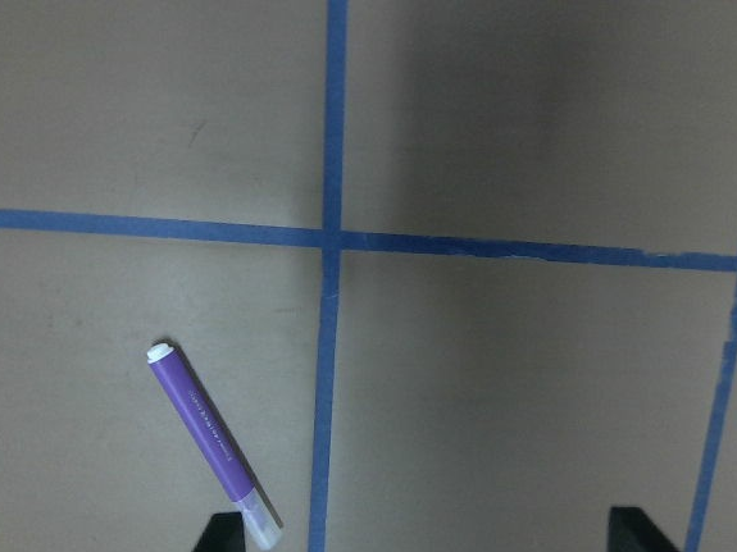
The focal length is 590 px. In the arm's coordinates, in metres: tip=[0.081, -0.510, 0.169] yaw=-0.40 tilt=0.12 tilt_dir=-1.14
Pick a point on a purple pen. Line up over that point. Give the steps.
Purple pen: at (165, 364)
Spot straight below the gripper: (372, 351)
Gap right in the picture ≈ -0.111 m
Gap up in the picture ≈ 0.001 m
Picture right, in the arm's axes = (cos(yaw), sin(yaw)) = (cos(-0.40), sin(-0.40)) = (0.921, -0.389)
Picture up, in the arm's axes = (-sin(yaw), cos(yaw)) = (0.389, 0.921)
Move = gap right × picture right + gap up × picture up = -0.111 × (0.921, -0.389) + 0.001 × (0.389, 0.921) = (-0.102, 0.044) m
Target = tip + move = (0.081, -0.510) + (-0.102, 0.044) = (-0.021, -0.466) m
Distance to move = √((-0.102)² + 0.044²) = 0.111 m
Lined up before the move (within 0.02 m)? 0.111 ≥ 0.02, so no
